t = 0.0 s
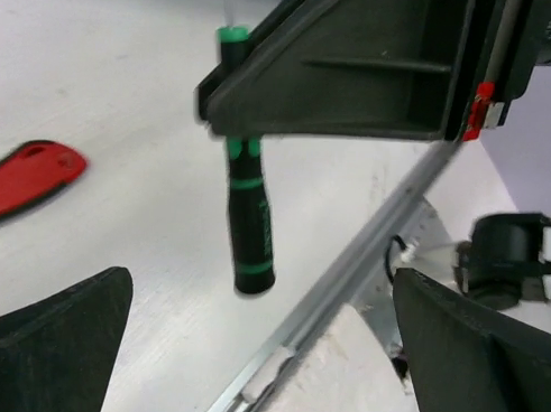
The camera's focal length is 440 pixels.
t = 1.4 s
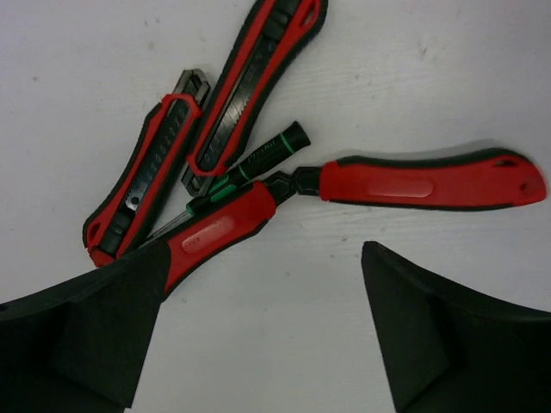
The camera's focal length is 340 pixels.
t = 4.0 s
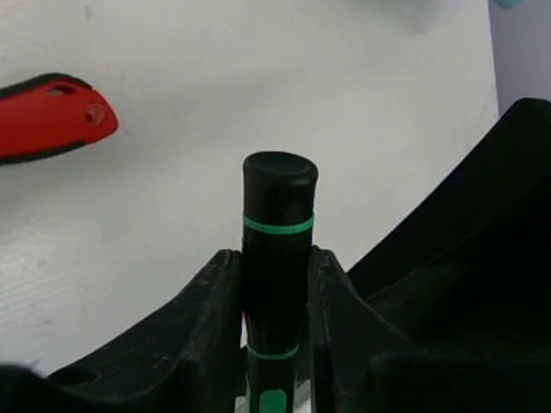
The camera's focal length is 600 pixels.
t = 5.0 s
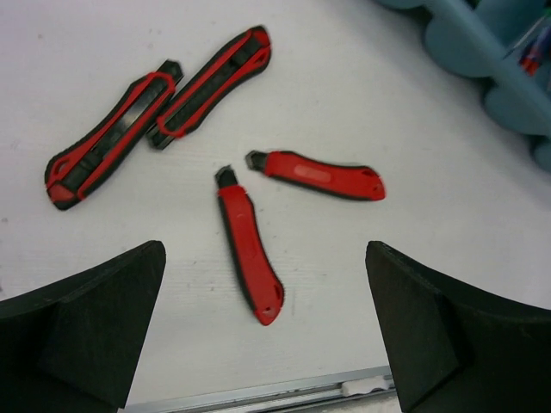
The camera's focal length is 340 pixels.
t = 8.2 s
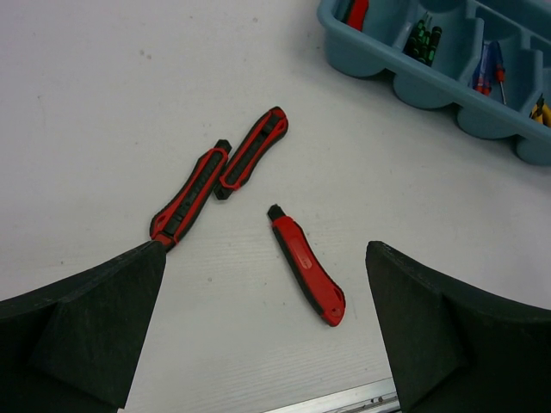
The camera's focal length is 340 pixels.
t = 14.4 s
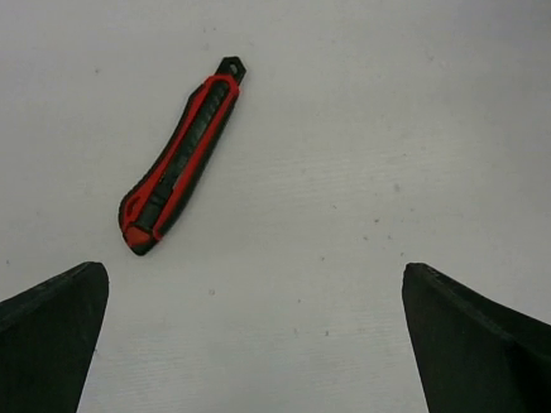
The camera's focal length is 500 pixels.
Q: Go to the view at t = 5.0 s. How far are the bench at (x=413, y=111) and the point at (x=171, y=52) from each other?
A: Close to 11.4 inches.
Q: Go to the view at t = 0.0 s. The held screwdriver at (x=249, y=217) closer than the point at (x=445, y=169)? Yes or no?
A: yes
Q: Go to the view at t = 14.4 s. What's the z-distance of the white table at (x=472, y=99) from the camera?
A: Approximately 15.3 inches.
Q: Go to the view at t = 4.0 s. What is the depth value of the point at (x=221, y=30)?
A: I'd say 15.2 inches.
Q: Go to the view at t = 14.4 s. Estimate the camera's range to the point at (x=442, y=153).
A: 15.1 inches from the camera.
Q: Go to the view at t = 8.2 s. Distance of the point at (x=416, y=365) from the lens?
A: Somewhere near 3.8 inches.
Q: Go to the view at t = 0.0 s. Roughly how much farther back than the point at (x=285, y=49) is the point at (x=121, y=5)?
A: Roughly 9.6 inches farther from the camera.
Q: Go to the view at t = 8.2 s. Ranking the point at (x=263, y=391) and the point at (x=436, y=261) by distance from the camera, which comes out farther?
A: The point at (x=436, y=261).
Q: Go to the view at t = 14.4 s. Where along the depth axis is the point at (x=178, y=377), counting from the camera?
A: 14.1 inches or so.
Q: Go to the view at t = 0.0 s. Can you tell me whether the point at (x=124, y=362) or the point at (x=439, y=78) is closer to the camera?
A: The point at (x=439, y=78) sits closer.
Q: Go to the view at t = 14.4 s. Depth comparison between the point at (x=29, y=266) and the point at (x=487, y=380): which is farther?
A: The more distant is the point at (x=29, y=266).
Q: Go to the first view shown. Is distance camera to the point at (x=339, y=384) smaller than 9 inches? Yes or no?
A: no
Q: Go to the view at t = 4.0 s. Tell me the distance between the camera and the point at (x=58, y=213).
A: Roughly 12.5 inches from the viewpoint.
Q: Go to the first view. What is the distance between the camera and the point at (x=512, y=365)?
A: About 2.9 inches.
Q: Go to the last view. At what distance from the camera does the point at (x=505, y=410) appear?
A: Maybe 3.3 inches.
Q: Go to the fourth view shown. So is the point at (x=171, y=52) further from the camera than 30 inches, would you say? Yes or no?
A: no
